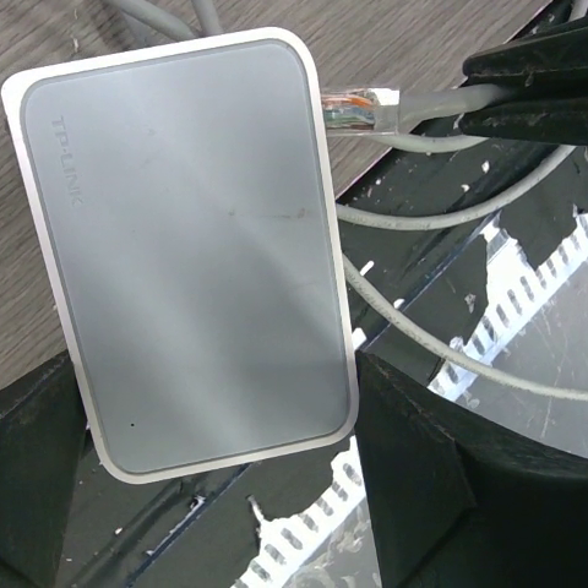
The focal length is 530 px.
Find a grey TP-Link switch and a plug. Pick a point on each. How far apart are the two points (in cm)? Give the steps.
Grey TP-Link switch: pixel (186, 245), depth ~ 12.3 cm
Plug: pixel (352, 108), depth ~ 12.6 cm
Difference in the image plane ~ 5.1 cm
Depth difference = 12.6 - 12.3 = 0.3 cm
Straight-line distance = sqrt(difference in the image plane**2 + depth difference**2) = sqrt(5.1**2 + 0.3**2) = 5.1 cm
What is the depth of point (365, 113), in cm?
12.6
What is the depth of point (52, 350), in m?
0.21
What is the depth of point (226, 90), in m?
0.12
